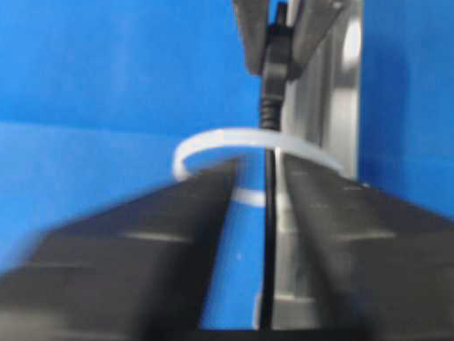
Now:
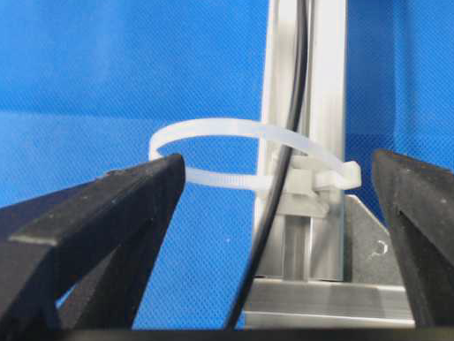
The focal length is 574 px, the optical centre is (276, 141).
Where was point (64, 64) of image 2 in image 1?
[84, 80]
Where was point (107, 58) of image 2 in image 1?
[125, 77]
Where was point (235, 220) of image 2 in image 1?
[246, 236]
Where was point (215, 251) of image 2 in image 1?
[226, 266]
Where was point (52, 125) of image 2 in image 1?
[71, 140]
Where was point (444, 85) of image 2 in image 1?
[448, 112]
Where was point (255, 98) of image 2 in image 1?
hidden
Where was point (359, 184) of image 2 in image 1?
hidden
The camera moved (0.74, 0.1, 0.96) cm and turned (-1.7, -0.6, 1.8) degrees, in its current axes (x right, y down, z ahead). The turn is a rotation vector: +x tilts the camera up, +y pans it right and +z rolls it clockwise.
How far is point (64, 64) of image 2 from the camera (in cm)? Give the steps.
Match in image 1: (84, 80)
Lens distortion: small
Corrected for the turn = (84, 80) rotated by (1.7, 0.6, -1.8) degrees = (88, 69)
Disparity in x = 88 - 64 = 24 px
Pixels from centre = 88 - 276 = -188 px
Depth = (focal length * move right - pixels from centre * move ahead) / disparity = (574 * 0.74 - (-188) * 0.96) / 24 = (424.76 - (-180.48)) / 24 = 605.24 / 24 = 25.2 cm
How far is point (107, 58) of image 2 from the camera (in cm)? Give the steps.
Match in image 1: (125, 77)
Lens distortion: small
Corrected for the turn = (125, 77) rotated by (1.7, 0.6, -1.8) degrees = (129, 65)
Disparity in x = 129 - 107 = 22 px
Pixels from centre = 129 - 276 = -147 px
Depth = (focal length * move right - pixels from centre * move ahead) / disparity = (574 * 0.74 - (-147) * 0.96) / 22 = (424.76 - (-141.12)) / 22 = 565.88 / 22 = 25.7 cm
